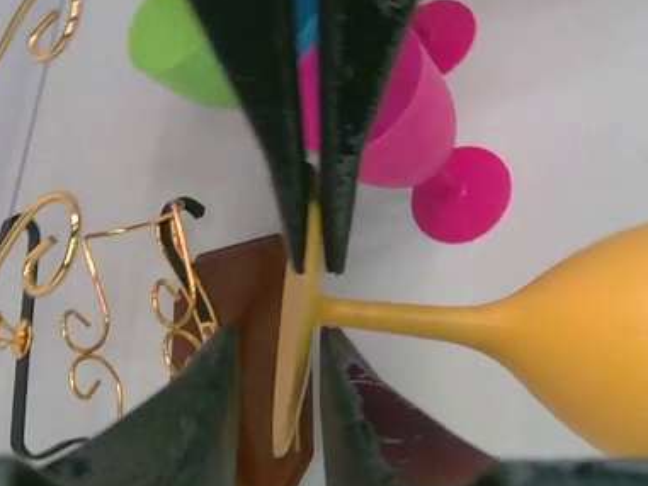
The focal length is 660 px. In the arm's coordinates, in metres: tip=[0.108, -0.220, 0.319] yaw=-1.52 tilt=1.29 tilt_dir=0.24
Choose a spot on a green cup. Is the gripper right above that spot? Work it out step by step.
Green cup: pixel (159, 36)
Spot straight below the gripper: (571, 442)
Gap right in the picture ≈ -0.218 m
Gap up in the picture ≈ 0.296 m
Picture right, in the arm's axes = (cos(yaw), sin(yaw)) = (cos(-1.52), sin(-1.52)) = (0.051, -0.999)
Picture up, in the arm's axes = (-sin(yaw), cos(yaw)) = (0.999, 0.051)
Move = gap right * picture right + gap up * picture up = -0.218 * (0.051, -0.999) + 0.296 * (0.999, 0.051) = (0.285, 0.233) m
New position = tip + move = (0.108, -0.220) + (0.285, 0.233) = (0.393, 0.013) m
Distance to move = sqrt(0.285^2 + 0.233^2) = 0.368 m
Lined up (within 0.02 m)? 0.368 >= 0.02, so no
